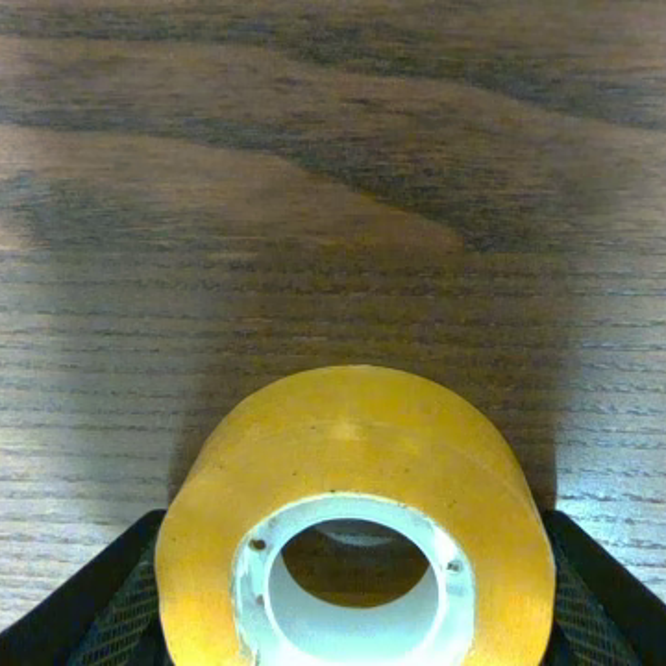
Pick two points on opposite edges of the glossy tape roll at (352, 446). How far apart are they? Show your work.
Real size ~ 4.8 cm
Edge pixels: (167, 516), (539, 516)
Apparent size = 539 - 167 = 372 px
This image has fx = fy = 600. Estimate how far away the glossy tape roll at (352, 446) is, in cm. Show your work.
Depth = focal length * real size / apparent size = 600 * 4.8 / 372 = 7.7 cm
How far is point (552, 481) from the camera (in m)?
0.093
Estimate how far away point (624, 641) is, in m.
0.061
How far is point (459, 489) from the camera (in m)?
0.074
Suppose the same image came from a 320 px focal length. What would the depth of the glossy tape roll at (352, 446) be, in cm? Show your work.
Depth = focal length * real size / apparent size = 320 * 4.8 / 372 = 4.1 cm
